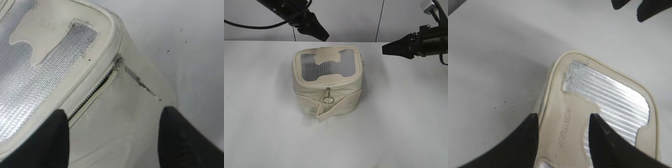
How far back from the lens is point x=182, y=17? A rough figure will do. 28 cm
Can you see whether point x=214, y=3 or point x=169, y=156 is farther from the camera? point x=214, y=3
Could you estimate how far point x=192, y=116 is from the camera? A rough figure will do. 23 cm
From the camera, how far is point x=208, y=84? A rough figure will do. 24 cm
Work out how far point x=140, y=164 is from the camera's viewpoint. A rough figure will do. 24 cm
